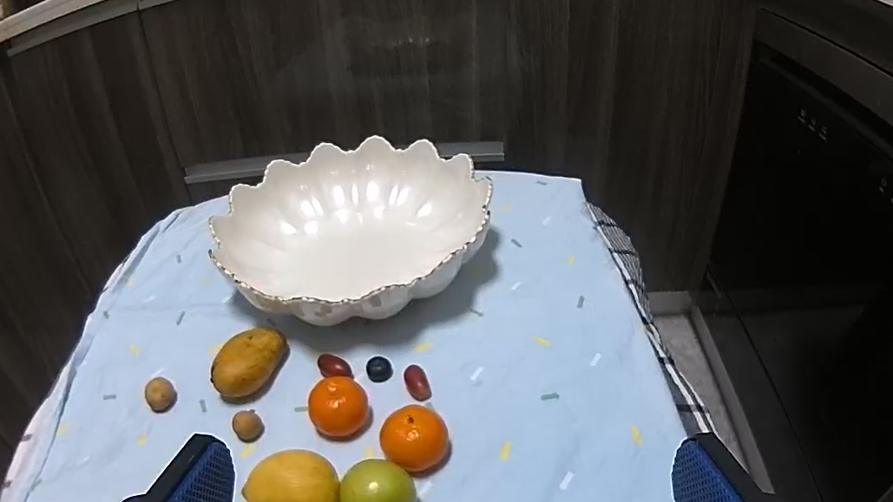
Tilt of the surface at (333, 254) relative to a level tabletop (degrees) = 3
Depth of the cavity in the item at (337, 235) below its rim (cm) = 6
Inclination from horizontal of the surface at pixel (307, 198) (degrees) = 46
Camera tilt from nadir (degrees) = 54
